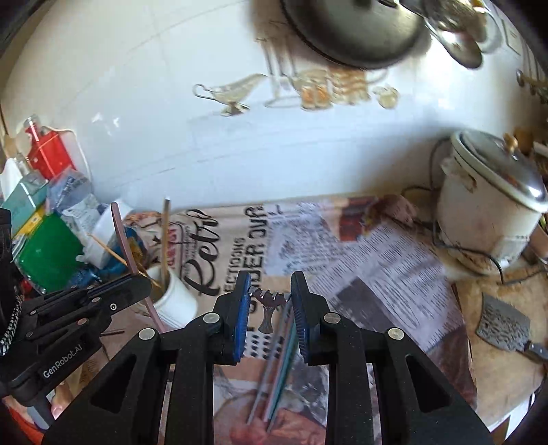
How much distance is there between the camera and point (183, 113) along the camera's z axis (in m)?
0.344

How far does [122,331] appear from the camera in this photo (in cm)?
34.4

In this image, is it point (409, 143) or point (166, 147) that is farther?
point (166, 147)

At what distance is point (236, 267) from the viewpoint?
422 millimetres

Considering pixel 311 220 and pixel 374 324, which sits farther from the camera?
pixel 311 220

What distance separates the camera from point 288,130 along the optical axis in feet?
1.193

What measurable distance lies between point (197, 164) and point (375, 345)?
0.449 meters

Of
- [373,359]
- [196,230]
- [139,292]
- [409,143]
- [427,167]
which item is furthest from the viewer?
[196,230]

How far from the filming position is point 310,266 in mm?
387

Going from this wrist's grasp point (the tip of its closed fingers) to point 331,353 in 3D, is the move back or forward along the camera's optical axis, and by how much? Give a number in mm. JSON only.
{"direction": "back", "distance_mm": 65}

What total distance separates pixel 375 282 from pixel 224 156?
1.234 feet

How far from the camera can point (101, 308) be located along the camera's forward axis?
0.092m

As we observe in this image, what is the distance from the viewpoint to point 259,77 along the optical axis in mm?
295

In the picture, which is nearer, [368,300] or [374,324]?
[374,324]

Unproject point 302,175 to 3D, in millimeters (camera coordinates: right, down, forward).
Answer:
(72, -107, 428)

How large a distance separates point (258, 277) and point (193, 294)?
0.138 metres

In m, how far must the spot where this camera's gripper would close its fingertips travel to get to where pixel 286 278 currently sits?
0.260

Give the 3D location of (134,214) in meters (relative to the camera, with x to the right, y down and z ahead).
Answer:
(-0.330, -0.028, 0.448)

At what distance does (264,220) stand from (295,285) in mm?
395

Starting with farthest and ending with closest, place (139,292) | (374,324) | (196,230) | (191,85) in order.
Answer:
(196,230)
(191,85)
(374,324)
(139,292)

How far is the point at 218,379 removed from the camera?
263mm

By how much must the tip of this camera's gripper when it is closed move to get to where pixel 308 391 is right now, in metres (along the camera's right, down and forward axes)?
(0.057, 0.198, 0.101)

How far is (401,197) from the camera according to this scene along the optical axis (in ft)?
1.275

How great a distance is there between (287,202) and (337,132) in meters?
0.180

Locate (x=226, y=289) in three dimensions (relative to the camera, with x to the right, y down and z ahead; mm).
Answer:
(-79, 121, 387)

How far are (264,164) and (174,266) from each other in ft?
1.011

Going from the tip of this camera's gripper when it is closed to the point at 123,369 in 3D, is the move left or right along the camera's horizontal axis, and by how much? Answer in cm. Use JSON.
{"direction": "left", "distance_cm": 5.0}
